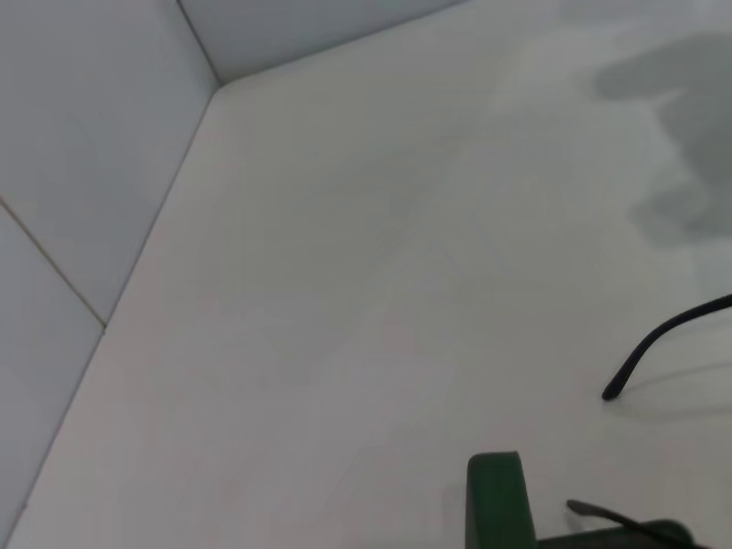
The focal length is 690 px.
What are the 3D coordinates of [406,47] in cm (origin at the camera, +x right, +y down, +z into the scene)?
(4.6, -22.2, 67.4)

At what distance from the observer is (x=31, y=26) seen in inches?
18.62

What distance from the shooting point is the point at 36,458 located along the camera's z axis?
399mm

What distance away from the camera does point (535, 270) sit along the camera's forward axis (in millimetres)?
392

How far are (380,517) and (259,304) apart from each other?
0.185m

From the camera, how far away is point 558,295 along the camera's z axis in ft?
1.224

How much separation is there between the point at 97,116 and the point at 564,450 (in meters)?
0.406

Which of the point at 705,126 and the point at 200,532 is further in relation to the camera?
the point at 705,126

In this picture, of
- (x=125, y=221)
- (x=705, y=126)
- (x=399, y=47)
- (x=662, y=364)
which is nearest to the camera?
(x=662, y=364)

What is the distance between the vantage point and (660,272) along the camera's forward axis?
1.176ft

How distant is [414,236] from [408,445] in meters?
0.159

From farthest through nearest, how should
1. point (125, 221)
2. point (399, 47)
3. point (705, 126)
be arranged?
point (399, 47)
point (125, 221)
point (705, 126)

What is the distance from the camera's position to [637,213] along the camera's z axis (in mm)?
395

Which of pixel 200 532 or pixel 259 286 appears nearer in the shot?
pixel 200 532

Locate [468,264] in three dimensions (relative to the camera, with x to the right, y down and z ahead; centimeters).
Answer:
(6.6, -0.8, 41.5)

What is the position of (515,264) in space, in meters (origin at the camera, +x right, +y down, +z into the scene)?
(0.090, -0.007, 0.401)

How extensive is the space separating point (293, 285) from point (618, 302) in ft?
0.668

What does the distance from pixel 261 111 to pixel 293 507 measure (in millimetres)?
450

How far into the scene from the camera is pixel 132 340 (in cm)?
47.2

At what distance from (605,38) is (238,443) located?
0.410m

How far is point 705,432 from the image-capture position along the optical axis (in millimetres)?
292

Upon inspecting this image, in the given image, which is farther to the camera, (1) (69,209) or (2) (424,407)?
(1) (69,209)

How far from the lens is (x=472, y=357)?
1.190 ft
